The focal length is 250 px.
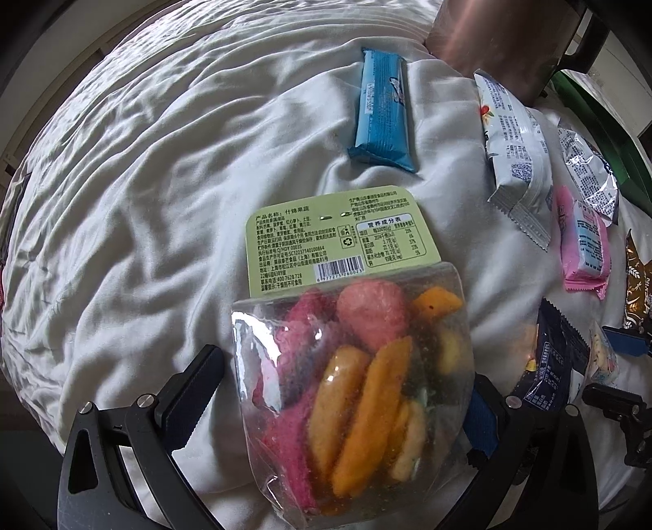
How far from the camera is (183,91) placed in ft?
0.433

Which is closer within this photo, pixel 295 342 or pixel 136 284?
pixel 295 342

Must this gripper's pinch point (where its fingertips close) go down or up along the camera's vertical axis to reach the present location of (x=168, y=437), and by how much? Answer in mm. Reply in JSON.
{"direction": "down", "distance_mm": 16}

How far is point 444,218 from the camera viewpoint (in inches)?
3.81

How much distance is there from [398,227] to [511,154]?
0.095 meters

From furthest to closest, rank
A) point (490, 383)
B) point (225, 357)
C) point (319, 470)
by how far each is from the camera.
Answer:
point (225, 357) > point (490, 383) > point (319, 470)

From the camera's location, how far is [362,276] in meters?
0.074

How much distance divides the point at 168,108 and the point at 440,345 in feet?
0.703

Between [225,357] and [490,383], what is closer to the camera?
[490,383]

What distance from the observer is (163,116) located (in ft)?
0.400

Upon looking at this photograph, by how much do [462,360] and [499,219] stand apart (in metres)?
0.077

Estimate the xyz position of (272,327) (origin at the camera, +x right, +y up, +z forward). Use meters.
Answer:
(-0.015, -0.014, 0.067)

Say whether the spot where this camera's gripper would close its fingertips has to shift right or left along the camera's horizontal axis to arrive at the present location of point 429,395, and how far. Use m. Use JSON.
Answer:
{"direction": "right", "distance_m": 0.028}

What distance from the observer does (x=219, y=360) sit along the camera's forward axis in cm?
9.1

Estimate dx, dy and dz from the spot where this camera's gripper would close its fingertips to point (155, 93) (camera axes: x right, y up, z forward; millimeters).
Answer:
(-146, 188, 1)

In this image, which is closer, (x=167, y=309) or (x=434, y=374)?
(x=434, y=374)

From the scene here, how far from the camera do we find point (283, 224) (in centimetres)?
9.3

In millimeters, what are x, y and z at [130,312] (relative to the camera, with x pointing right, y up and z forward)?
(-99, -19, 97)

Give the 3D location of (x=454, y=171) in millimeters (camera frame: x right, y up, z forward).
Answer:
(62, 50, 102)

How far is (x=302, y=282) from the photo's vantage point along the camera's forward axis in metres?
0.086

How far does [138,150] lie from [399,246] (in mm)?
172

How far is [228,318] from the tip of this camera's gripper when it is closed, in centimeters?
5.6

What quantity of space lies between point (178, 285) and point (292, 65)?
162 millimetres

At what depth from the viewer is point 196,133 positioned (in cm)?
11.5

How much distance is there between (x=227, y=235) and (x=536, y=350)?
153 mm

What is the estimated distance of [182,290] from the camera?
3.98 inches

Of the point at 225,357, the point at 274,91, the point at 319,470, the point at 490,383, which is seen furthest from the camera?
the point at 274,91
